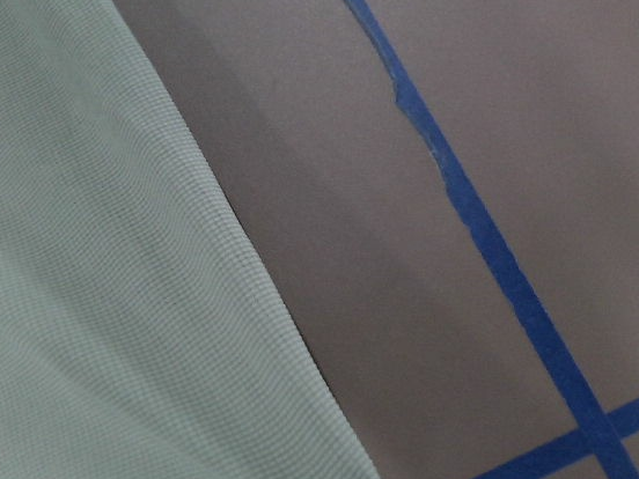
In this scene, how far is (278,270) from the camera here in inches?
8.41

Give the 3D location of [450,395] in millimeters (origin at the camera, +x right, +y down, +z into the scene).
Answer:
(49, 58, 196)

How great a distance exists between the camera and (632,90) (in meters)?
0.19

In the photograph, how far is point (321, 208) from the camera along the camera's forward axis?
212 mm

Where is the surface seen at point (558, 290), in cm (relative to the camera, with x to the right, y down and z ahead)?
(8.7, 1.9, 19.2)

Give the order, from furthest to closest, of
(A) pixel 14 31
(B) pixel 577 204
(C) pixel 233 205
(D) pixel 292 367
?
(A) pixel 14 31 → (C) pixel 233 205 → (B) pixel 577 204 → (D) pixel 292 367

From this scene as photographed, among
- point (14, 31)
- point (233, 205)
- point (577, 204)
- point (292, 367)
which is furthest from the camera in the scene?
point (14, 31)

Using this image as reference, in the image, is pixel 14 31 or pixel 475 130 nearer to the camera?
pixel 475 130

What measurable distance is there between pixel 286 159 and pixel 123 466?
0.426 feet

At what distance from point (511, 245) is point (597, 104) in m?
0.06

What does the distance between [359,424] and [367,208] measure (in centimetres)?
8.2

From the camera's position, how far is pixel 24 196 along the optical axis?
0.759ft

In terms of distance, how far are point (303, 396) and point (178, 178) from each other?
0.298ft

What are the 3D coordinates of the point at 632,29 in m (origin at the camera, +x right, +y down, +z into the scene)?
(0.116, -0.078, 0.196)

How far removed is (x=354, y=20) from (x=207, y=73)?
6.5cm

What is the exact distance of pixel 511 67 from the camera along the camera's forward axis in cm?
20.3

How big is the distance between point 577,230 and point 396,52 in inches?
3.83

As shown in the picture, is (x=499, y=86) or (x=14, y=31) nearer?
(x=499, y=86)

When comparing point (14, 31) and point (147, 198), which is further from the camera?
point (14, 31)

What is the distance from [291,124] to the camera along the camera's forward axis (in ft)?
0.72

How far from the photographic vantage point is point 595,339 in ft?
0.62

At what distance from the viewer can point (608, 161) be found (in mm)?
193

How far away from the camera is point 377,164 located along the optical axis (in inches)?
8.25
